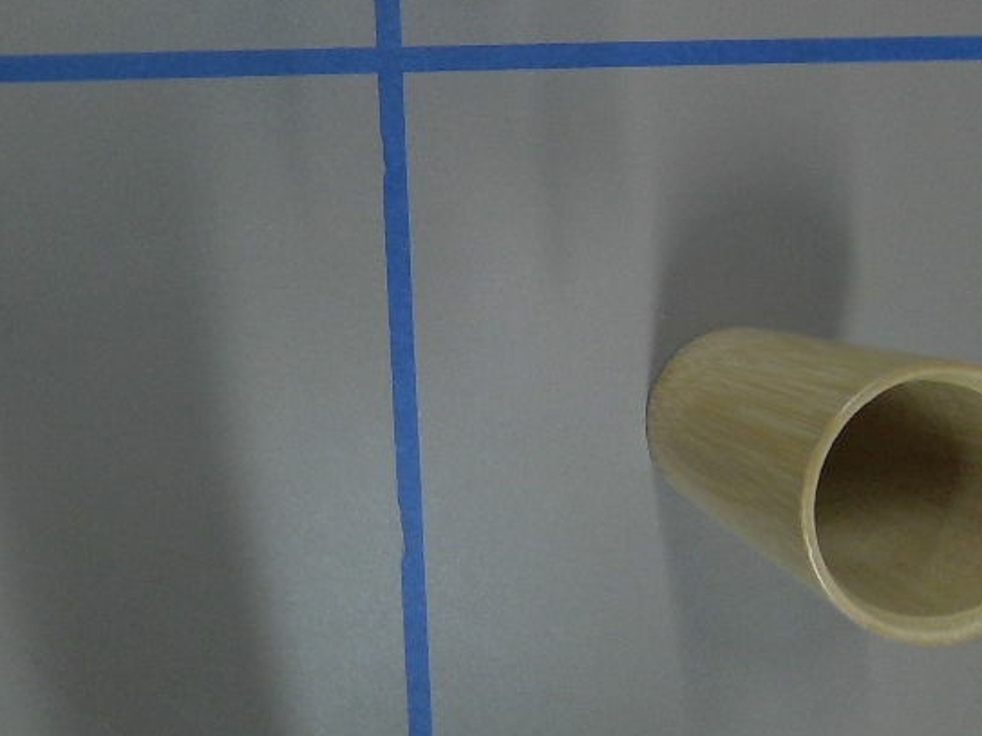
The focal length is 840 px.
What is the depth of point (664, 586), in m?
0.363
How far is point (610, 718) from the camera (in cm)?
36.6
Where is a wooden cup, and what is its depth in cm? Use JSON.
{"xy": [876, 469], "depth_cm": 31.7}
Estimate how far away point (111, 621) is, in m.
0.342
